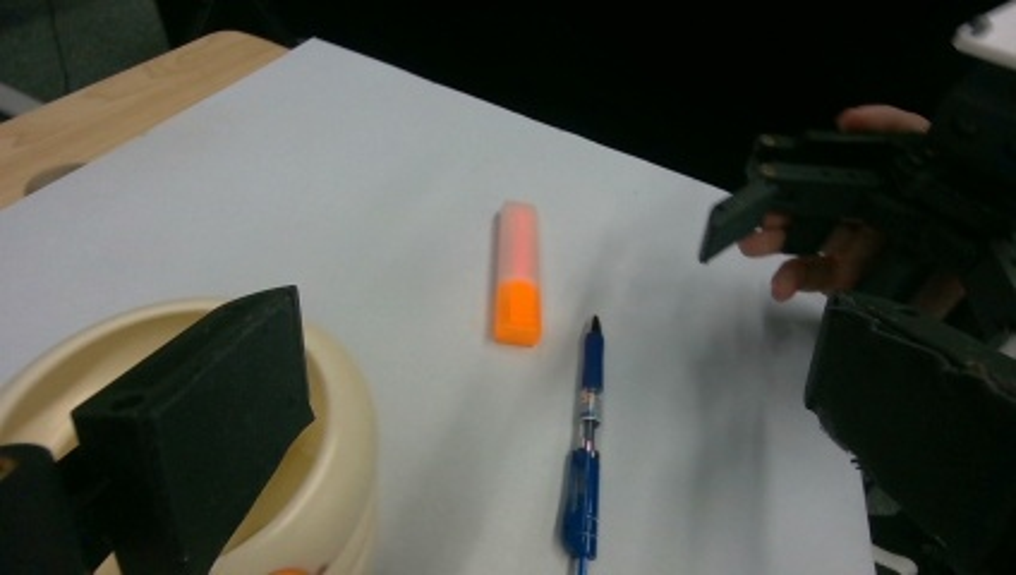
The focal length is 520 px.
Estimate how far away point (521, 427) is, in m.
0.266
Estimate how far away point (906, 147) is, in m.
0.225
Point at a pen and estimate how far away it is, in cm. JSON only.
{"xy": [581, 521], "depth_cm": 23.0}
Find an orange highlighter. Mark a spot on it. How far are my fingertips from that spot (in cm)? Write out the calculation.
Where the fingertips would meet: at (552, 322), depth ≈ 11.4 cm
Orange highlighter: at (516, 295), depth ≈ 30.3 cm
Forward = object depth - fingertip depth = 30.3 - 11.4 = 18.9 cm
Right of the fingertips ≈ -0.5 cm
Down from the fingertips ≈ -0.3 cm
Straight-line distance = √(forward² + right² + down²) = √(18.9² + (-0.5)² + (-0.3)²) = 18.9 cm
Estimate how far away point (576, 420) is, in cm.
27.6
